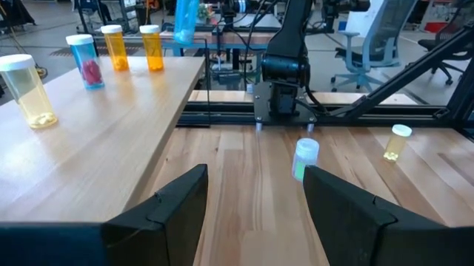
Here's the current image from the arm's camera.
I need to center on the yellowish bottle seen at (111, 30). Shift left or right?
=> Left
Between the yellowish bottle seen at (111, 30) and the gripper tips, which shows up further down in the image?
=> The gripper tips
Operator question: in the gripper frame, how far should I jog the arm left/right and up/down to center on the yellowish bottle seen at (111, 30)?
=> Left 18.5cm; up 7.9cm
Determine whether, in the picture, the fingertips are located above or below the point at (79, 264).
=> Above
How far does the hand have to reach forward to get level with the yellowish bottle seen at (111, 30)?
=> Roughly 25.7cm
